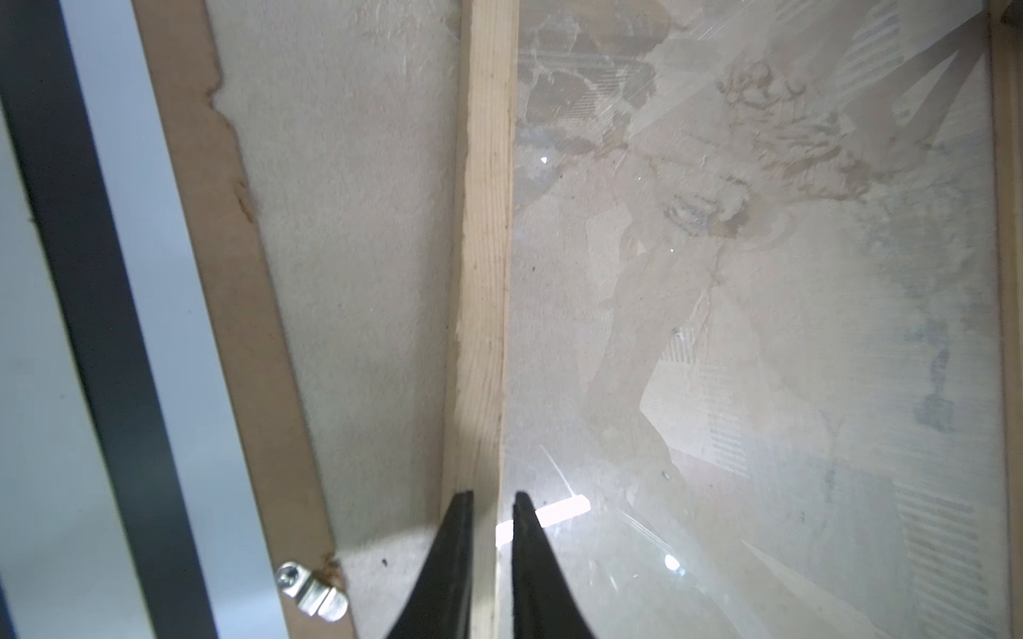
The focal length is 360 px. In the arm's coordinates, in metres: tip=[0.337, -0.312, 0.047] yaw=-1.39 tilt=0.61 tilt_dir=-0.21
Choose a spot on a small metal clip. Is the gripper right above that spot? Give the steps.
Small metal clip: at (309, 591)
Going straight down, the gripper lands at: (481, 503)
Gap right in the picture ≈ -0.048 m
Gap up in the picture ≈ -0.027 m
Picture right, in the arm's axes = (cos(yaw), sin(yaw)) = (cos(-1.39), sin(-1.39)) = (0.180, -0.984)
Picture up, in the arm's axes = (-sin(yaw), cos(yaw)) = (0.984, 0.180)
Move = gap right × picture right + gap up × picture up = -0.048 × (0.180, -0.984) + (-0.027) × (0.984, 0.180) = (-0.035, 0.042) m
New position = tip + move = (0.337, -0.312) + (-0.035, 0.042) = (0.302, -0.270) m
Distance to move = √((-0.035)² + 0.042²) = 0.055 m
Lined up (within 0.02 m)? 0.055 ≥ 0.02, so no
